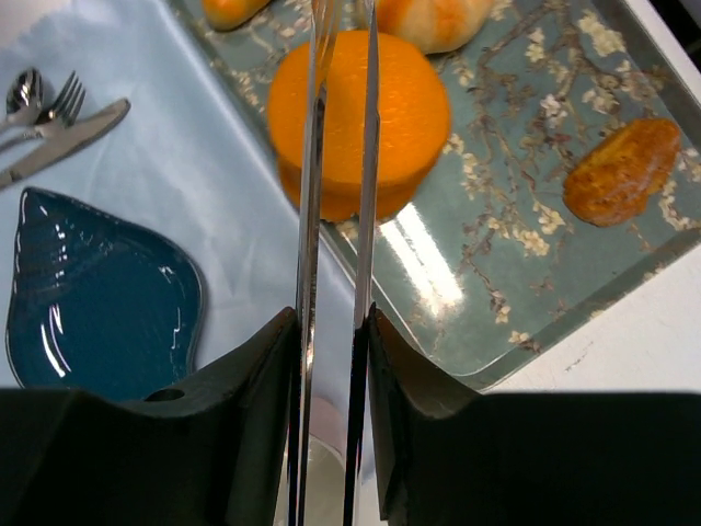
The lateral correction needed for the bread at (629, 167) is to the right.
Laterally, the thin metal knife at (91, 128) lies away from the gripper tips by 8.4 inches left.
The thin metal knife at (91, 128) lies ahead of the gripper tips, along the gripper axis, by 9.3 inches.
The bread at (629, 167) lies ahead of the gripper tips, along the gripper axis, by 7.0 inches.
